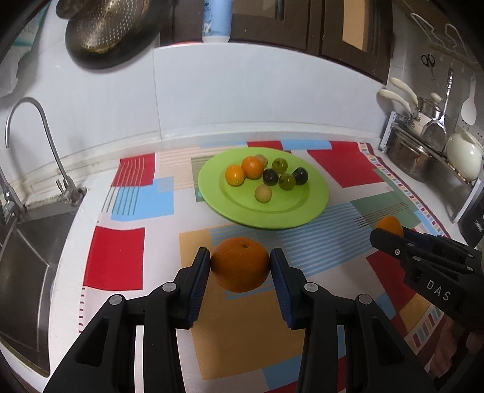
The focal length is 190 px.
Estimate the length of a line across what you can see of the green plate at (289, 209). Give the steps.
True size ≈ 21.3 cm
Edges: (198, 177), (328, 198)
Apparent size = √((328 - 198)² + (198 - 177)²) = 132 px
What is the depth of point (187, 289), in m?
0.075
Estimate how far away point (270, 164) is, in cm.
35.4
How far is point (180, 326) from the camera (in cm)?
6.2
